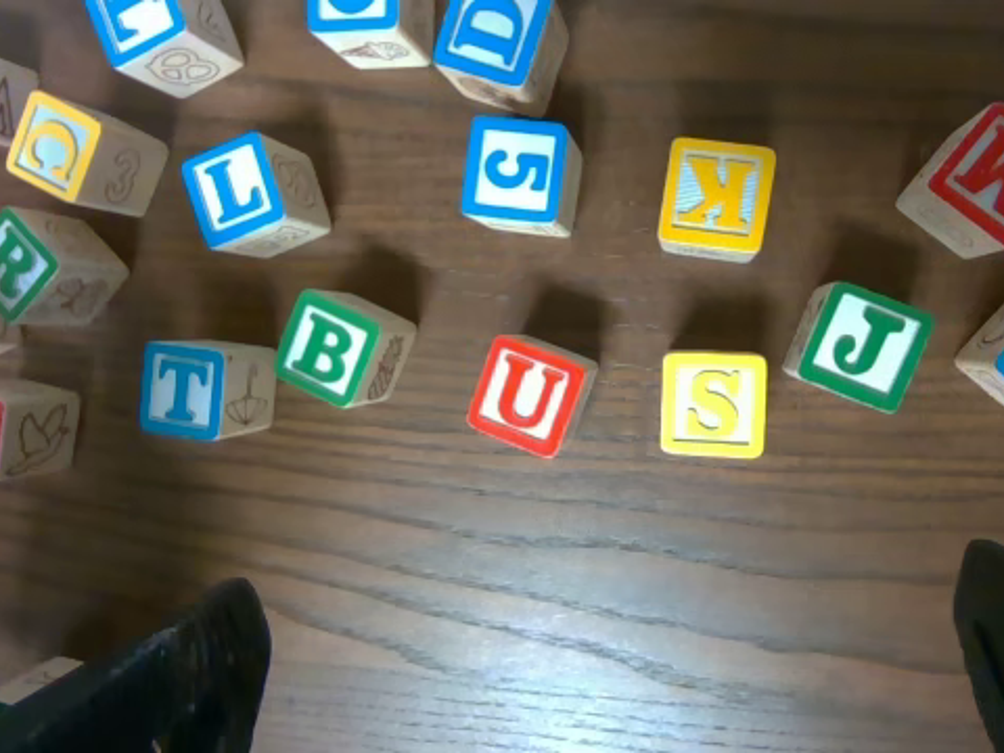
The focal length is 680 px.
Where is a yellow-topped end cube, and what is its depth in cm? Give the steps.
Pixel: (714, 383)
Edges: (711, 457), (716, 353)
Span in pixels = √((716 − 711)² + (457 − 353)²) = 104 px
Actual span ≈ 3.1 cm
Distance = focal length × actual span / span in pixels = 680 × 3.1 / 104 = 20.3 cm
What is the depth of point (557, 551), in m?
0.24
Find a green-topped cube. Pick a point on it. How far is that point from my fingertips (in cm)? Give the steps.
Where the fingertips would meet: at (587, 622), depth ≈ 9.5 cm
Green-topped cube: at (854, 356), depth ≈ 19.1 cm
Forward = object depth − fingertip depth = 19.1 − 9.5 = 9.6 cm
Right of the fingertips ≈ 7.5 cm
Down from the fingertips ≈ -4.0 cm
Straight-line distance = √(forward² + right² + down²) = √(9.6² + 7.5² + (-4.0)²) = 12.8 cm
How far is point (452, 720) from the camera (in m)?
0.25
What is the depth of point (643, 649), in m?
0.24
